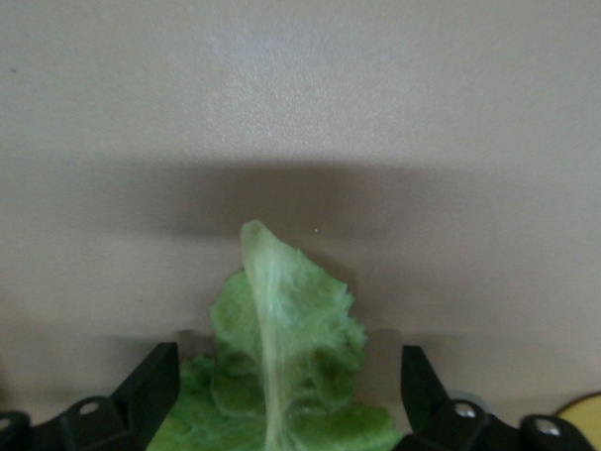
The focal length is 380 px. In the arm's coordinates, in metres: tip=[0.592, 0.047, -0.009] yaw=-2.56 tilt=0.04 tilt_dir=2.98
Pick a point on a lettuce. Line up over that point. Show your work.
Lettuce: pixel (273, 392)
Where the gripper would land: (294, 355)
Offset right in the image ~ -0.006 m
Offset up in the image ~ -0.001 m
Image right, in the arm's axes = (cos(yaw), sin(yaw)) = (cos(-2.56), sin(-2.56)) = (-0.836, -0.549)
Image up, in the arm's axes = (-sin(yaw), cos(yaw)) = (0.549, -0.836)
Move = offset right * image right + offset up * image up = -0.006 * (-0.836, -0.549) + (-0.001) * (0.549, -0.836) = (0.004, 0.004) m
New position = tip + move = (0.592, 0.047) + (0.004, 0.004) = (0.596, 0.051) m
Distance to move = sqrt(0.004**2 + 0.004**2) = 0.006 m
Lined up before the move (within 0.02 m)? 0.006 < 0.02, so yes
